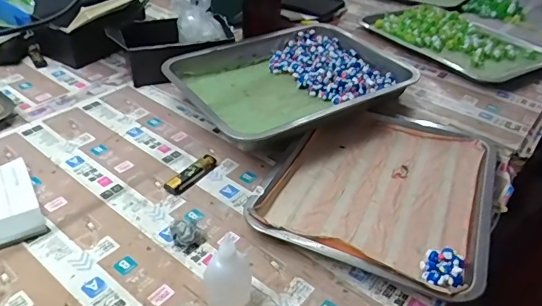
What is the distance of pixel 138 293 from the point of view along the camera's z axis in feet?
1.413

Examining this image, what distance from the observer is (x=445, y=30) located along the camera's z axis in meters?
0.840

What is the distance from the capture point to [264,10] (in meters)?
0.811

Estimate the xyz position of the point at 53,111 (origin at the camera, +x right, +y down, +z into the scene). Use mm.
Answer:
(-331, -64, 672)

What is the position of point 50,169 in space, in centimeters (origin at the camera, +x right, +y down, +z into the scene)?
(-28.3, 2.1, 56.7)

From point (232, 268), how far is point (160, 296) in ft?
0.304

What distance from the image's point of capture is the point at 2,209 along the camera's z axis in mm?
498

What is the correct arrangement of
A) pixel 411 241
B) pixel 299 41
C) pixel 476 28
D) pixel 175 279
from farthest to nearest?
1. pixel 476 28
2. pixel 299 41
3. pixel 411 241
4. pixel 175 279

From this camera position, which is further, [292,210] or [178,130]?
[178,130]

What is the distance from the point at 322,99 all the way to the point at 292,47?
13.9 cm

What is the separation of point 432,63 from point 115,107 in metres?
0.536

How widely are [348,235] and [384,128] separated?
0.716ft

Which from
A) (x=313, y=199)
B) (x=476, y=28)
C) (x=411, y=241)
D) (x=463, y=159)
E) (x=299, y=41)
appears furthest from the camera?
(x=476, y=28)

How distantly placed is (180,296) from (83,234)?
5.52 inches

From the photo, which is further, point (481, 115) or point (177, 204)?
point (481, 115)

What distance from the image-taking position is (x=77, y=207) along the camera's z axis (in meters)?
0.519

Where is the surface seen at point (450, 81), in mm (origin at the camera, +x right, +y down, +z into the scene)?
(296, -118, 728)

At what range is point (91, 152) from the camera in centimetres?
60.0

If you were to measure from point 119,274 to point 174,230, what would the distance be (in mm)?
71

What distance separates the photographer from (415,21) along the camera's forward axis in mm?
864

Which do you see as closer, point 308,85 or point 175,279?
point 175,279

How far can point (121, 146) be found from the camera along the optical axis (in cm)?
61.6

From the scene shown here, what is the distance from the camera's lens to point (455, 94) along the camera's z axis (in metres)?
0.702
